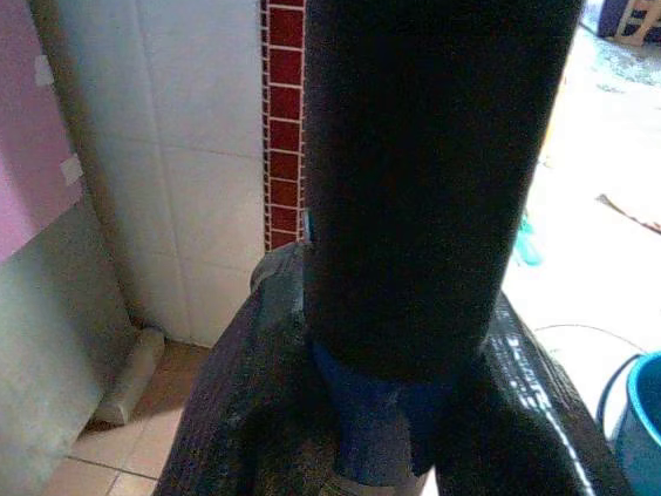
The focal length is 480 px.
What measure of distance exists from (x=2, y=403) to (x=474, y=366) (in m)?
0.760

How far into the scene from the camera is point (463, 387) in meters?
0.063

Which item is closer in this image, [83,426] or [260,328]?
[260,328]

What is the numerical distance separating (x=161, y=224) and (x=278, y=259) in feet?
2.759

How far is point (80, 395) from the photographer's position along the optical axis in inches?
31.78

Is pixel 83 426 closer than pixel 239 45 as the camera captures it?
No

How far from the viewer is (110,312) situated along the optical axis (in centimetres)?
85.1

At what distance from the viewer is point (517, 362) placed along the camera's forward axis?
0.062 m

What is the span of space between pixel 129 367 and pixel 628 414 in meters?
0.874

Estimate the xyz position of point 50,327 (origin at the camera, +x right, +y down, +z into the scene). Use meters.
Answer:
(-0.413, 0.118, 0.707)

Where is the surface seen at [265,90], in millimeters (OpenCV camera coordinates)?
(-89, -217, 658)

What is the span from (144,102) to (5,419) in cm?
48.5

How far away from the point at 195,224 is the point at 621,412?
0.793 metres

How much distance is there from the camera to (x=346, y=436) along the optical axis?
0.068 metres

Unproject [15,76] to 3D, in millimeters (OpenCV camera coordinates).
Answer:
(-370, -201, 555)

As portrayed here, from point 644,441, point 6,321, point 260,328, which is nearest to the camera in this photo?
point 260,328

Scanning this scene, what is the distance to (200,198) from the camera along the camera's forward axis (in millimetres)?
806

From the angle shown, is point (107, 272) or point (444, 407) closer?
point (444, 407)

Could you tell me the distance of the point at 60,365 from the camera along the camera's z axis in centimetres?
74.6

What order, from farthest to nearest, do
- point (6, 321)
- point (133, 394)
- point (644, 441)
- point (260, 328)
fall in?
1. point (133, 394)
2. point (644, 441)
3. point (6, 321)
4. point (260, 328)

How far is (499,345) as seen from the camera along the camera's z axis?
2.51 inches

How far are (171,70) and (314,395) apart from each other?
71.2cm

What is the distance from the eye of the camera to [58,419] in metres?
0.762
